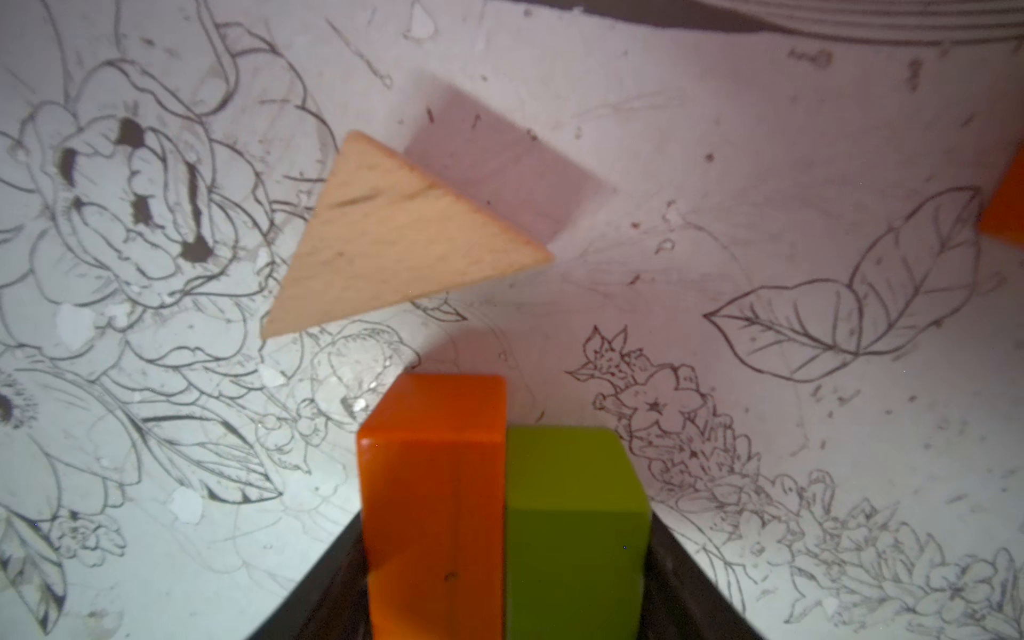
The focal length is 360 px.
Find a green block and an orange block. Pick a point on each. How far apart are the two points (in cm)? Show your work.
Green block: at (577, 510), depth ~ 7.2 cm
Orange block: at (432, 434), depth ~ 7.0 cm
Gap in the image plane ~ 3.2 cm
Depth gap = 7.2 - 7.0 = 0.2 cm
Distance = sqrt(gap in the image plane**2 + depth gap**2) = sqrt(3.2**2 + 0.2**2) = 3.2 cm
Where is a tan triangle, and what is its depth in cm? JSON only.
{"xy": [400, 241], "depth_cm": 6.3}
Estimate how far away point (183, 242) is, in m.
0.09
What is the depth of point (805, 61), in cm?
8.0
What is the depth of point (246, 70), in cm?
8.5
